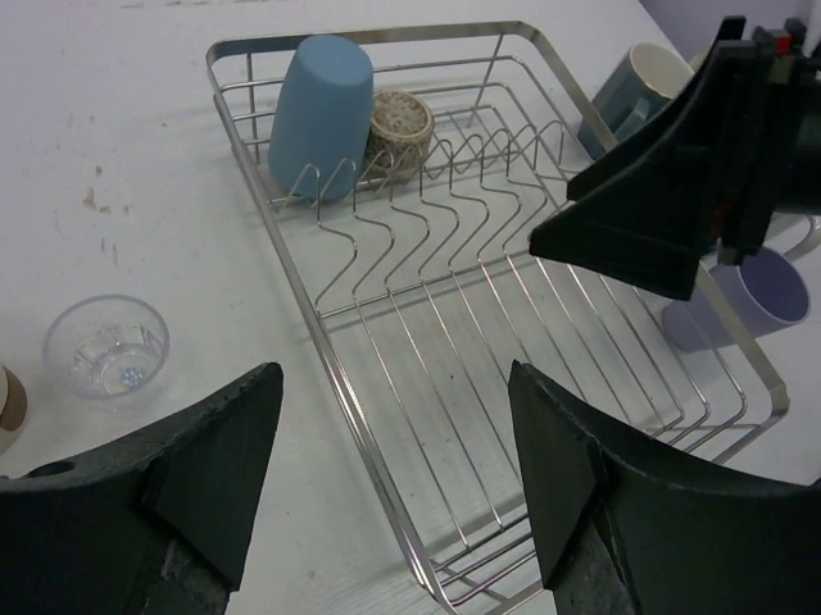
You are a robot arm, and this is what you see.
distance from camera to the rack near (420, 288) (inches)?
The depth is 17.4 inches.
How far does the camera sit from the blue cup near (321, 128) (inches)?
About 13.9 inches.
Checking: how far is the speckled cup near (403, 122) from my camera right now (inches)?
About 16.9 inches from the camera.
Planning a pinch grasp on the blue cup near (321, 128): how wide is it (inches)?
2.7 inches
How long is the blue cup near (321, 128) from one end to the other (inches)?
About 4.7 inches, I think.
